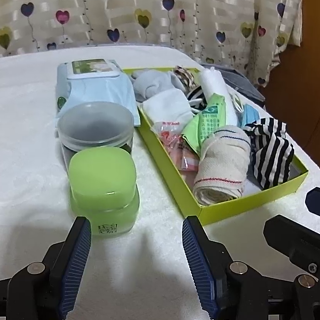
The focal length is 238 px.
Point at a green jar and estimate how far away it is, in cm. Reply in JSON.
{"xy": [102, 185], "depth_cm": 15.4}
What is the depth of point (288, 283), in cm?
6.5
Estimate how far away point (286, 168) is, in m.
0.200
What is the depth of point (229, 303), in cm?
6.3
